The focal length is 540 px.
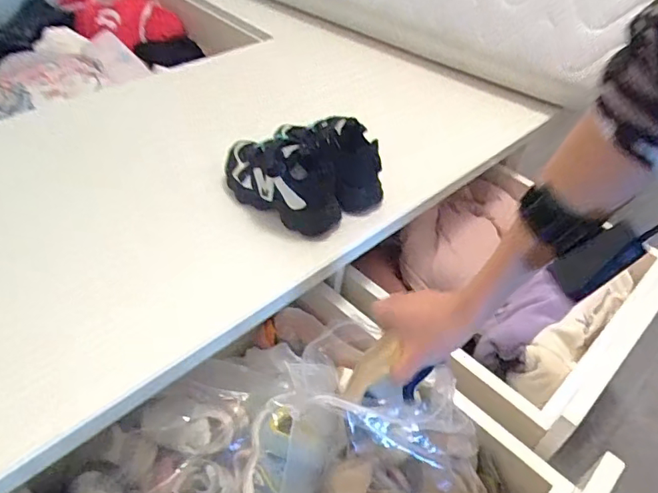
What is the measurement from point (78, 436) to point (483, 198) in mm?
780

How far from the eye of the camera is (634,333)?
27.84 inches

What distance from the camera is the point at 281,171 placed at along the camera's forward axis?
66.6 cm

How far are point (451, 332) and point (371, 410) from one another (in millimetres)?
102

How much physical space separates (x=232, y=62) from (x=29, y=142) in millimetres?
481

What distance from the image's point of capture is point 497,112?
1.023 m

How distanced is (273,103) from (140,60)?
0.355 m

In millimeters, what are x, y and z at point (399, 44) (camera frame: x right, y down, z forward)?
(149, -428, 1137)

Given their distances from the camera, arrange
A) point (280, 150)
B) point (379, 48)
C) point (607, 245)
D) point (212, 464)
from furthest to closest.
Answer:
point (379, 48)
point (280, 150)
point (212, 464)
point (607, 245)

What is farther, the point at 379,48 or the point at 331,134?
the point at 379,48

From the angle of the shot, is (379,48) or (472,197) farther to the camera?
(379,48)

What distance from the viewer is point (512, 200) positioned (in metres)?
1.005

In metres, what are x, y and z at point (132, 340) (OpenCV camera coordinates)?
(-0.284, 0.136, 0.772)

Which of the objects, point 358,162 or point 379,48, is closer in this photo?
point 358,162

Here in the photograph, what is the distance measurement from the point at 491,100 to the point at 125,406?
83.4cm

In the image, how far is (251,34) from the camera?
1.147 metres

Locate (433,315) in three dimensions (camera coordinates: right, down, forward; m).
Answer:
(0.097, 0.064, 0.499)

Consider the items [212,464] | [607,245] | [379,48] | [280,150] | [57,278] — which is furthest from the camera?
[379,48]

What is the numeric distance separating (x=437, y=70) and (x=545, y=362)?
1.958 ft

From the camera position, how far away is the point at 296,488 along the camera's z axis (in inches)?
22.35

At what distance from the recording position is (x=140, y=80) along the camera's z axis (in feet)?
3.495

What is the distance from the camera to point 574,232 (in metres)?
0.428

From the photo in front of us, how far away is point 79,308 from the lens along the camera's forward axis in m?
0.745
